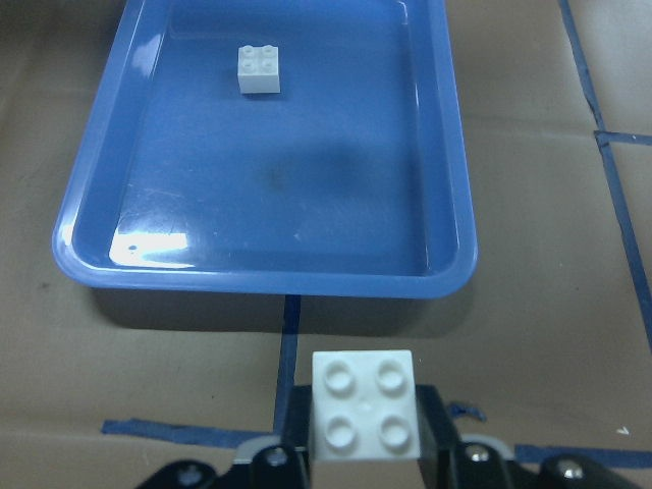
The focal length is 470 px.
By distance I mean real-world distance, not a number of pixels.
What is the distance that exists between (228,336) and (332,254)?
8.8cm

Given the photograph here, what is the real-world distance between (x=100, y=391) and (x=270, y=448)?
0.206 m

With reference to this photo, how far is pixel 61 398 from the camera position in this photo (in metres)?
0.275

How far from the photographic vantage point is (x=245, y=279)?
0.921ft

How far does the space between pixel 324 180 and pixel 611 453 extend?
0.251 metres

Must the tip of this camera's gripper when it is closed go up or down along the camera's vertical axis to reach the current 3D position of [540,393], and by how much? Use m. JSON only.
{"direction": "down", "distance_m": 0.033}

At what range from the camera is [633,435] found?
280 millimetres

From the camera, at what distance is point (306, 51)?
0.415 m

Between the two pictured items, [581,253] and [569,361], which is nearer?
[569,361]

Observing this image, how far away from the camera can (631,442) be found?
0.911 ft

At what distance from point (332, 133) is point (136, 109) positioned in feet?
0.507

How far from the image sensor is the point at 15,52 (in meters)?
0.401

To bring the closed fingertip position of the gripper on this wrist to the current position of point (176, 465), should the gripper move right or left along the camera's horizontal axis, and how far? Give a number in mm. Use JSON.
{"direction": "left", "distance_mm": 46}

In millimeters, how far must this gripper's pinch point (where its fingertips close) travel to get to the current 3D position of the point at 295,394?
26

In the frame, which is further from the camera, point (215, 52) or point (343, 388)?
point (215, 52)

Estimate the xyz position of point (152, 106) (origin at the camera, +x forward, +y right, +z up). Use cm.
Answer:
(37.9, -14.1, 11.1)

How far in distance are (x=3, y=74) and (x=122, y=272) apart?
24.2 centimetres

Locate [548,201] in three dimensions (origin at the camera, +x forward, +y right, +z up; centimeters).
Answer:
(35.5, 16.5, 3.3)

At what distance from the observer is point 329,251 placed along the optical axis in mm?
326

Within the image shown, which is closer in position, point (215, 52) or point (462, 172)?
point (462, 172)

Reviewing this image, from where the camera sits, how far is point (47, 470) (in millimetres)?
258

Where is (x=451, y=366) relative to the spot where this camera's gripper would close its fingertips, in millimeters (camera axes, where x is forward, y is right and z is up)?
(134, 65, -18)

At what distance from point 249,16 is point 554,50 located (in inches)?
11.08

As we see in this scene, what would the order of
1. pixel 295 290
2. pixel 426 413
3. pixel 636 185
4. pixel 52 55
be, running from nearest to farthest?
pixel 426 413 < pixel 295 290 < pixel 636 185 < pixel 52 55

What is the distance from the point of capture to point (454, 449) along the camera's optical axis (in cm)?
11.7

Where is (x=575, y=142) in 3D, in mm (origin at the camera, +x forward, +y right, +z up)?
(384, 200, 83)

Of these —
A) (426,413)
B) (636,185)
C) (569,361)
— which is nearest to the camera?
(426,413)
